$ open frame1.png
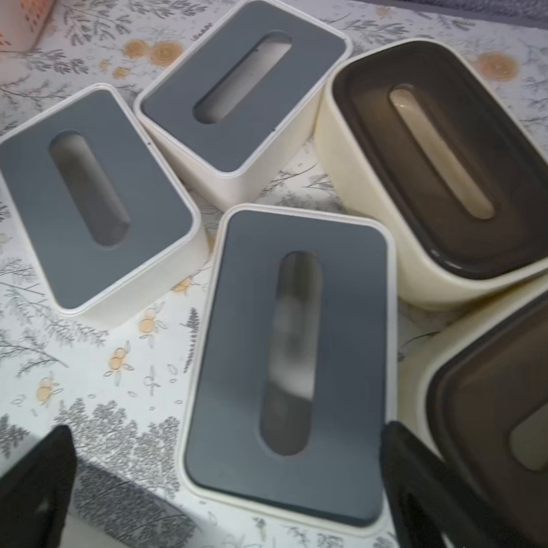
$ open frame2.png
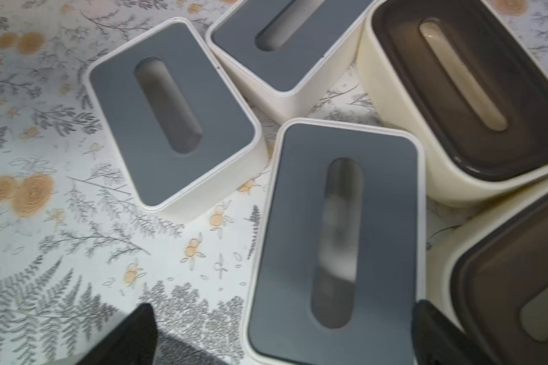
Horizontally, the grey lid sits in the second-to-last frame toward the left.
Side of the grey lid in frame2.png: left.
